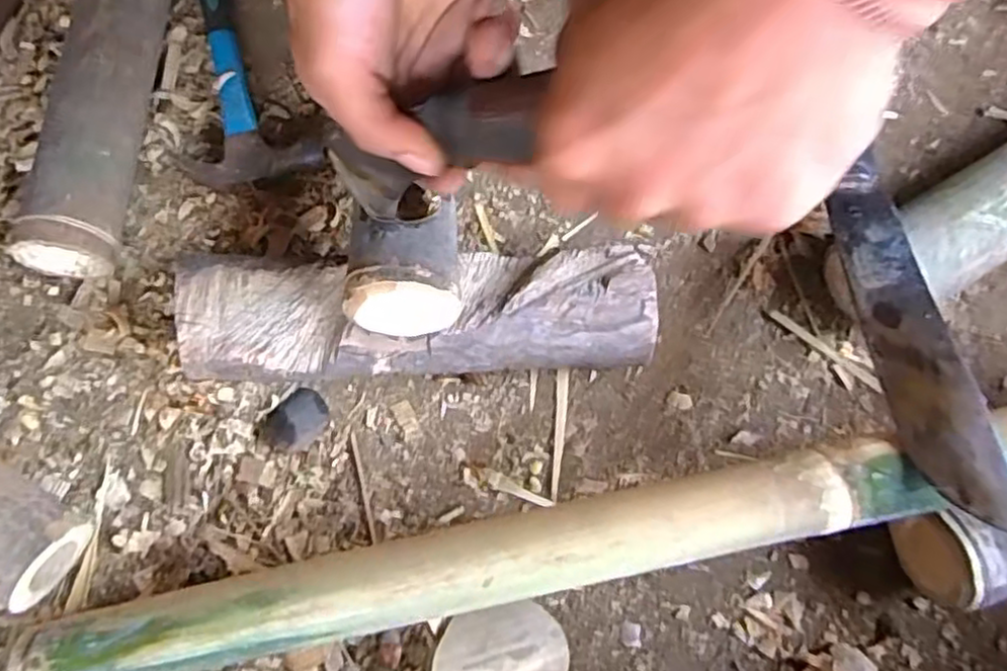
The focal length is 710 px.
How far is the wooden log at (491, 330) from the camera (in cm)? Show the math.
Opposite edges: (175, 321), (656, 312)
True size ≈ 29.1 cm
Size in pixels = √((656 - 175)² + (321 - 312)²) = 481 px
Depth = focal length × true size / size in pixels = 710 × 29.1 / 481 = 43.0 cm
